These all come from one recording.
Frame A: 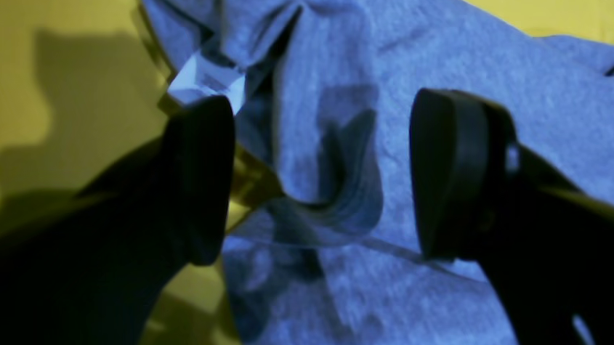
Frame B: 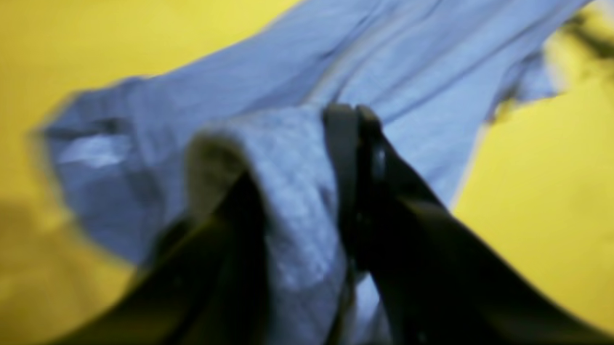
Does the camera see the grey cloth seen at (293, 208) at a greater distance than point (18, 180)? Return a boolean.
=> False
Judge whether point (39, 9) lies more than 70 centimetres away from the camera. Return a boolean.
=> False
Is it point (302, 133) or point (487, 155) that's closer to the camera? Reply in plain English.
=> Of point (302, 133) and point (487, 155), nearest the camera position is point (302, 133).
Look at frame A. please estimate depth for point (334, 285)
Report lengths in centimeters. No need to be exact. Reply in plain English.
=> The range from the camera to point (334, 285) is 18 centimetres.
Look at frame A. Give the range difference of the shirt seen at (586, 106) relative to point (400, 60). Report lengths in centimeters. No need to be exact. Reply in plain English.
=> The extra depth of the shirt seen at (586, 106) over point (400, 60) is 3 centimetres.
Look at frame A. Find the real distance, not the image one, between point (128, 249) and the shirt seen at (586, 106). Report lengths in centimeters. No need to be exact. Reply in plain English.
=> A straight line from point (128, 249) to the shirt seen at (586, 106) would be 23 centimetres long.
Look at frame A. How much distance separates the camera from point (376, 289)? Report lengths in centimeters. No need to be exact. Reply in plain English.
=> The camera is separated from point (376, 289) by 18 centimetres.
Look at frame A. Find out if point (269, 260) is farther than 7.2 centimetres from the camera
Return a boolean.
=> True
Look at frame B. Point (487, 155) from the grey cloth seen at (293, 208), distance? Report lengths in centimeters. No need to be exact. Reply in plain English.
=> The distance separating point (487, 155) and the grey cloth seen at (293, 208) is roughly 38 centimetres.
